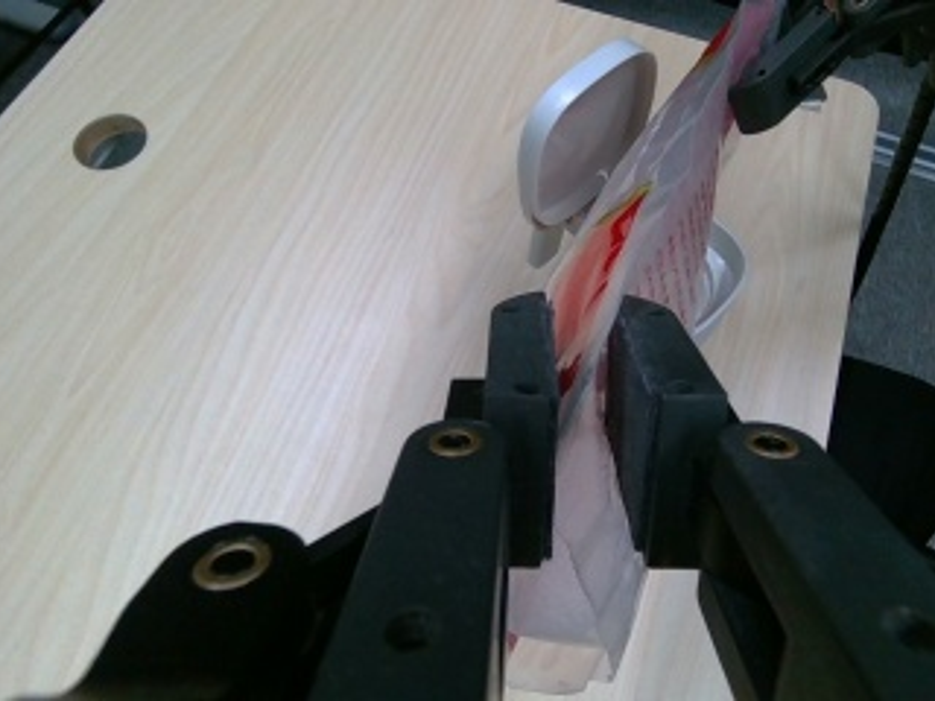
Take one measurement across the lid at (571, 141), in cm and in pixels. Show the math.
Actual size ≈ 8.0 cm
Endpoints: (524, 211), (638, 45)
Apparent size = √((638 − 524)² + (211 − 45)²) = 201 px
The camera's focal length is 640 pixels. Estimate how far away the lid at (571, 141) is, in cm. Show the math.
Depth = focal length × actual size / apparent size = 640 × 8.0 / 201 = 25.5 cm
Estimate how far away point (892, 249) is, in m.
1.18
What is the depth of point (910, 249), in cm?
117.8
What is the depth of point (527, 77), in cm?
48.1
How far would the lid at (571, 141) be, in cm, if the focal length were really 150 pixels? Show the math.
Depth = focal length × actual size / apparent size = 150 × 8.0 / 201 = 6.0 cm
